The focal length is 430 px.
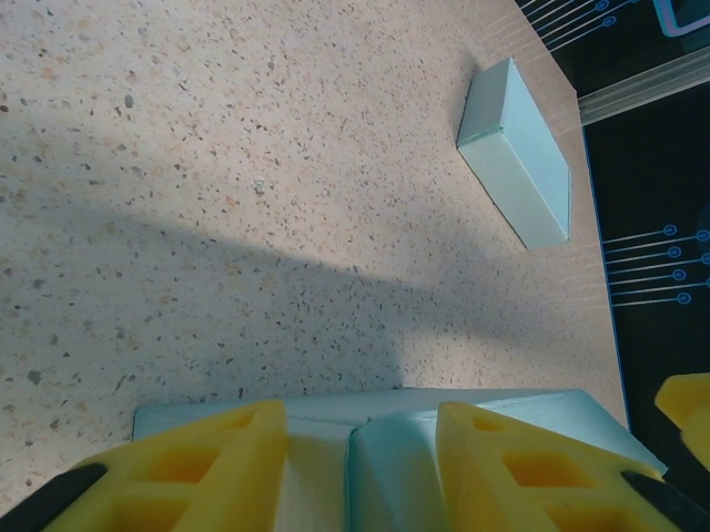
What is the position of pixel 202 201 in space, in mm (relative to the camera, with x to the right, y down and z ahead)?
(-65, -27, 184)

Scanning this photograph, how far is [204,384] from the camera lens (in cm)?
17.0

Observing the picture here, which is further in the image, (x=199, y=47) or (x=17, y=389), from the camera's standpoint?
(x=199, y=47)

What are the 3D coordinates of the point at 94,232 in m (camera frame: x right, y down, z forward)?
(-0.091, -0.012, 0.150)

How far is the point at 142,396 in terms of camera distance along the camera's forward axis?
152 mm

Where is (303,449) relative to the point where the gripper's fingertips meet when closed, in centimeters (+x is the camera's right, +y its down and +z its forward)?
(-1.3, 0.6, 0.2)

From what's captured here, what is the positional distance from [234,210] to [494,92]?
28.5 centimetres

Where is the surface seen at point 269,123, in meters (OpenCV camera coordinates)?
(-0.044, -0.072, 0.219)

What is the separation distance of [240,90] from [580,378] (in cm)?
48.6

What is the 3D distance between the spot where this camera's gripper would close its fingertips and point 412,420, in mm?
13

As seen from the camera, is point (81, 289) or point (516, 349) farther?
point (516, 349)

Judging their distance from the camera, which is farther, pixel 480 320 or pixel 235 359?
pixel 480 320

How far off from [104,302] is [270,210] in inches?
3.38

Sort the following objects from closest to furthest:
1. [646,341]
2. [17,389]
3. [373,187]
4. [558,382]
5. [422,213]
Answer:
1. [17,389]
2. [373,187]
3. [422,213]
4. [558,382]
5. [646,341]

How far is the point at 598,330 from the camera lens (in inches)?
23.37

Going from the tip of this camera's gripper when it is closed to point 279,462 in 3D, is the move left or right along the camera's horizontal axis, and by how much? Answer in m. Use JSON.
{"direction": "left", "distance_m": 0.017}

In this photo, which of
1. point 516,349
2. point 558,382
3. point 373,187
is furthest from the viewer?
point 558,382

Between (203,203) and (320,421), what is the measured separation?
120mm

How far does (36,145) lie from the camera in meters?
0.14

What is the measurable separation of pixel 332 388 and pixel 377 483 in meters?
0.14

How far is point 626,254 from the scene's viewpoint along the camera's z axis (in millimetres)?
714

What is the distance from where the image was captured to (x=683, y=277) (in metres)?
0.65

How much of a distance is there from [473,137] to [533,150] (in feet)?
0.23

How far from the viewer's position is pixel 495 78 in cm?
39.3

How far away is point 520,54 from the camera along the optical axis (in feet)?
1.84

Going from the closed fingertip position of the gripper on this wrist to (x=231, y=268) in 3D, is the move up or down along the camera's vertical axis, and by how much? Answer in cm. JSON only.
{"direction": "up", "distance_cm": 3.3}

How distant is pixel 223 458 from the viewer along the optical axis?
0.218ft
